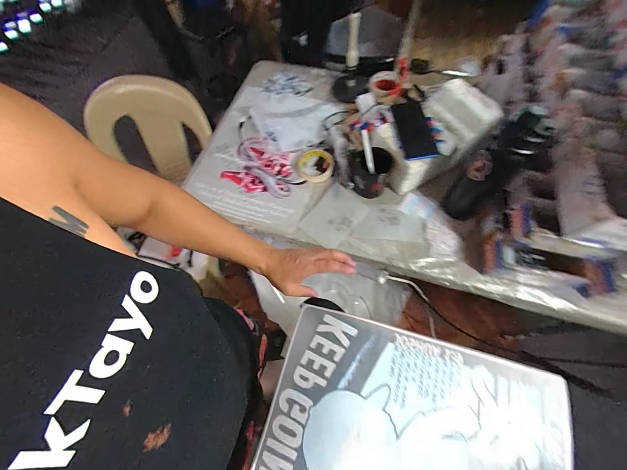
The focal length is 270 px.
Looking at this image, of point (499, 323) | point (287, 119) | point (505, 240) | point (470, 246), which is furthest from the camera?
point (499, 323)

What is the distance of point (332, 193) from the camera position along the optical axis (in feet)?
2.275

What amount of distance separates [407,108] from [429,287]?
87.8 centimetres

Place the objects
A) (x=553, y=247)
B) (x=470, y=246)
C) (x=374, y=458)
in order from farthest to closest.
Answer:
(x=470, y=246)
(x=553, y=247)
(x=374, y=458)

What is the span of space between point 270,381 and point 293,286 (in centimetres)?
88.1

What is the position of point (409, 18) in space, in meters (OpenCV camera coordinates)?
(0.402, -0.909, 1.140)

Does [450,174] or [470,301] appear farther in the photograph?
[470,301]

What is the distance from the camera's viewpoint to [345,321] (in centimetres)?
44.1

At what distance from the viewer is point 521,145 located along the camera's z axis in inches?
17.75

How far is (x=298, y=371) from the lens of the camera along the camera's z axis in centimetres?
42.2

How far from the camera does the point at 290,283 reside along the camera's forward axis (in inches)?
18.82

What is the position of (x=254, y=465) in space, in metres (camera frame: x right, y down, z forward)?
(-0.084, 0.327, 0.386)

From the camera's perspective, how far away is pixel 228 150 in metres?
0.778

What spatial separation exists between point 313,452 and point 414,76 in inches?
41.55

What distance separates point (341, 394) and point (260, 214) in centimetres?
43.3

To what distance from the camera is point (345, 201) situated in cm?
67.7

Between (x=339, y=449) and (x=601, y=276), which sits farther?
(x=601, y=276)

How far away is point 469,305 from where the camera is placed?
1254 millimetres

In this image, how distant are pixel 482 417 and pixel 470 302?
1007 millimetres

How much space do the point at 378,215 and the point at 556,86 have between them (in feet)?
1.365

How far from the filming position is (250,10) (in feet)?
6.734

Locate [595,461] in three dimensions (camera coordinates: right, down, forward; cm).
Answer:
(35.5, 28.6, 34.3)

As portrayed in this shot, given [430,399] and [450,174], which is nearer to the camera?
[430,399]
